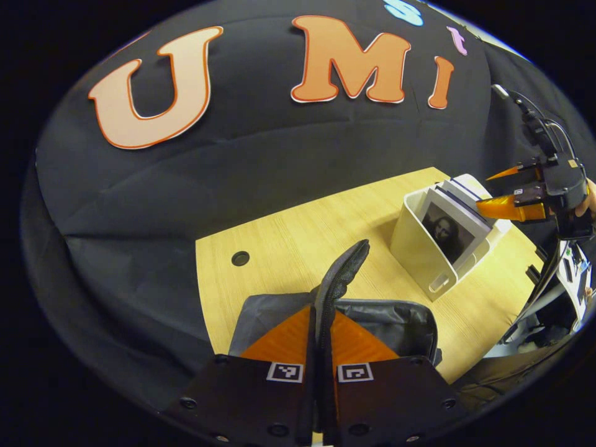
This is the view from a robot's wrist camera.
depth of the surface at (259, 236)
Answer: 0.619m
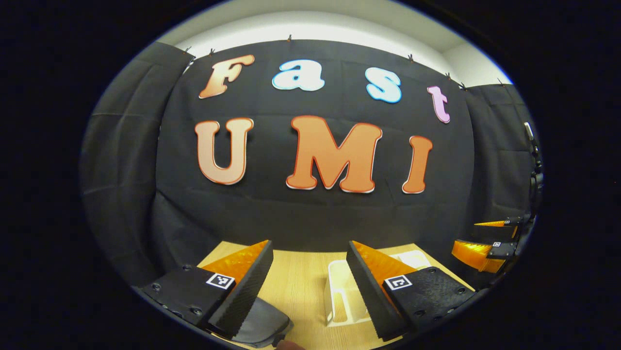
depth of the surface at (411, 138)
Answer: 0.588m
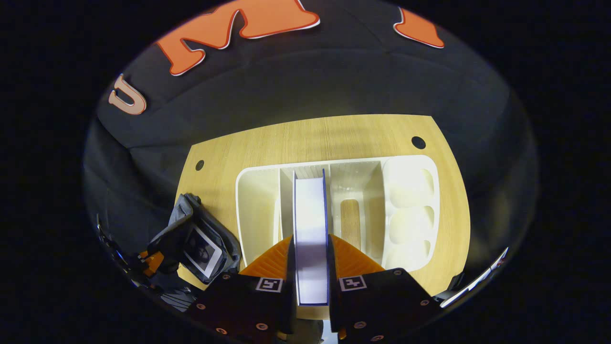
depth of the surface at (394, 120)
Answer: 0.438m
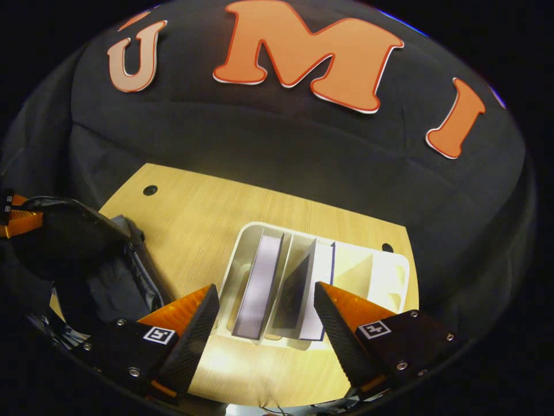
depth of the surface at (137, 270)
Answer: 0.293m
